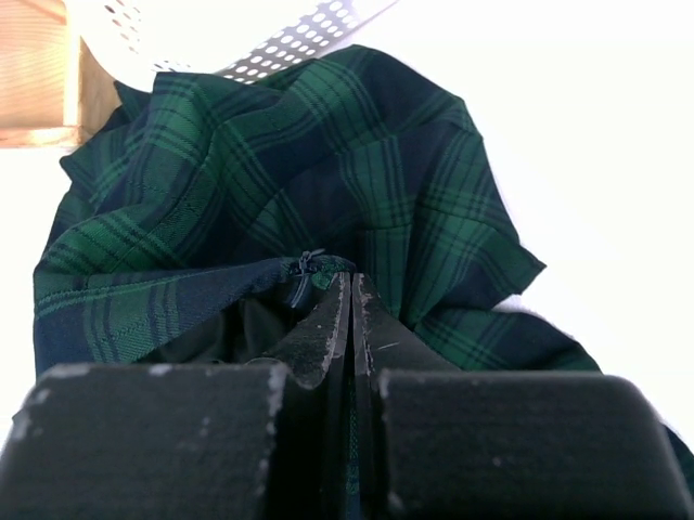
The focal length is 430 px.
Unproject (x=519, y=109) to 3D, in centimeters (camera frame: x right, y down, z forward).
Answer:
(11.1, -10.7, 27.3)

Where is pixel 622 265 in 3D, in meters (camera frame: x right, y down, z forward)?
(0.166, -0.003, 0.253)

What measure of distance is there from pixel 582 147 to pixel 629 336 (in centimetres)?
12.0

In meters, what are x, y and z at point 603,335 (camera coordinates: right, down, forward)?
(0.155, 0.039, 0.255)

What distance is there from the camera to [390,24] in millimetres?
300

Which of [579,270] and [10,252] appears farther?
[10,252]

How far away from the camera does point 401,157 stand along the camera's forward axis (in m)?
0.246

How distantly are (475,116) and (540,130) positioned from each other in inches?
1.69

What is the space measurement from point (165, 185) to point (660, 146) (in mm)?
292

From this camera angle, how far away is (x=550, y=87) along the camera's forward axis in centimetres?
26.9

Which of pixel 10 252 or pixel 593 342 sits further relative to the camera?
pixel 10 252

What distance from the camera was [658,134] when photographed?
0.819 feet

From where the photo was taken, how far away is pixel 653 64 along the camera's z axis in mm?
252

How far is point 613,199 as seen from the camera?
25.6 cm

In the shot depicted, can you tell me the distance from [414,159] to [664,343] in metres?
0.184

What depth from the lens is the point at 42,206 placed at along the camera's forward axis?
0.406 metres

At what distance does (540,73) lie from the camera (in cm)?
27.1

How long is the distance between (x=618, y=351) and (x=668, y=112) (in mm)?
149

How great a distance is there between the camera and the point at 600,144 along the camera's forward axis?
25.9 cm

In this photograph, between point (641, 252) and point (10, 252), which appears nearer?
point (641, 252)

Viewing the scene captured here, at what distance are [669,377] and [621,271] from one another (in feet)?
0.221
